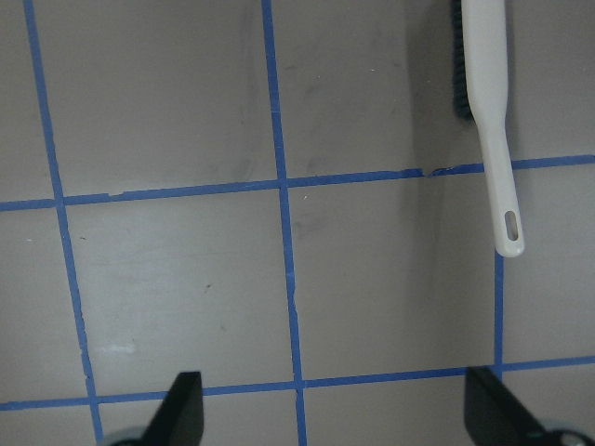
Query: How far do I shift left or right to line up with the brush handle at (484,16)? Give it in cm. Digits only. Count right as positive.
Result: 15.9
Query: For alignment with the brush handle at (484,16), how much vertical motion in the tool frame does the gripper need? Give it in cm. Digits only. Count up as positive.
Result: 22.8
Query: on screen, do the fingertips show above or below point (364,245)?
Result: below
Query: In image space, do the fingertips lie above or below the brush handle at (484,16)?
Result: below
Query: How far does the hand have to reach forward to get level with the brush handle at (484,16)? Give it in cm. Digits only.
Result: 25.9
